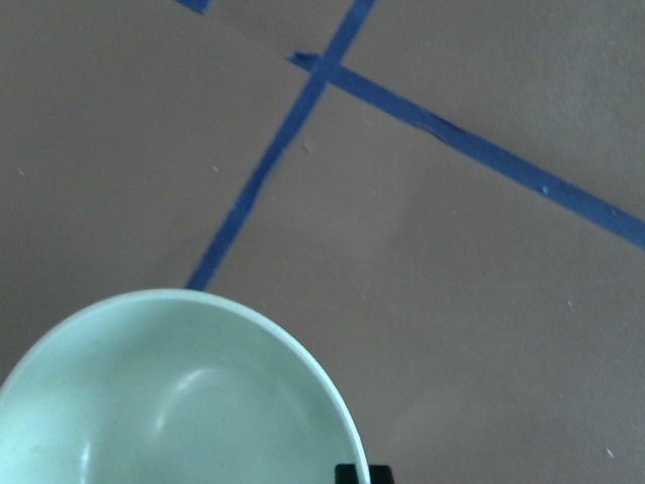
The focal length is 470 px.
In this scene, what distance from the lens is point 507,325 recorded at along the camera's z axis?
0.195 meters

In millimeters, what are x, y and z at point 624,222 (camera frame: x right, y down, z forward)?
(123, -7, 191)

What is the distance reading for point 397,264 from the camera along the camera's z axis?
20.6 centimetres

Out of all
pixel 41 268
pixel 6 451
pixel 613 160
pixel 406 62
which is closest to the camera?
pixel 6 451

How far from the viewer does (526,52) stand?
0.669 feet

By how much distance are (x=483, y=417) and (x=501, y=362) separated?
24 mm

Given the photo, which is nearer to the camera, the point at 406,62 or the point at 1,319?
the point at 406,62

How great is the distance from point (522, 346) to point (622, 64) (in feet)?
0.415

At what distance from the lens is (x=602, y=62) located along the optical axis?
0.198 m

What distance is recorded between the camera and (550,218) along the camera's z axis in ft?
0.643

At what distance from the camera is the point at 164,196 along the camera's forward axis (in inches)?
9.07

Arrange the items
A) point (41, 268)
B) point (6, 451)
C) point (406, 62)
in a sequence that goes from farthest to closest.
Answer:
point (41, 268), point (406, 62), point (6, 451)

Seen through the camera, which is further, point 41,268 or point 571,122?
point 41,268

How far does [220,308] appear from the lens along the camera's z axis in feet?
0.577

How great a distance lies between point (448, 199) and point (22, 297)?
0.718 ft

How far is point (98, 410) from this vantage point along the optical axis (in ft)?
0.589

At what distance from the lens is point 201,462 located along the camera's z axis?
0.624 ft

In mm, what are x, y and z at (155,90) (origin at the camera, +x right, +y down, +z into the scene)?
(-85, -76, 237)

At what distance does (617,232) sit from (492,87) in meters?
0.080

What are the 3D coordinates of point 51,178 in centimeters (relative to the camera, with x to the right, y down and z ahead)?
(-14.2, -3.2, 24.3)

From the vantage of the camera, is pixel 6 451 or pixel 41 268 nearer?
pixel 6 451

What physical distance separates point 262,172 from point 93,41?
12.1 centimetres

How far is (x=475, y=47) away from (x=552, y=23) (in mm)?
34
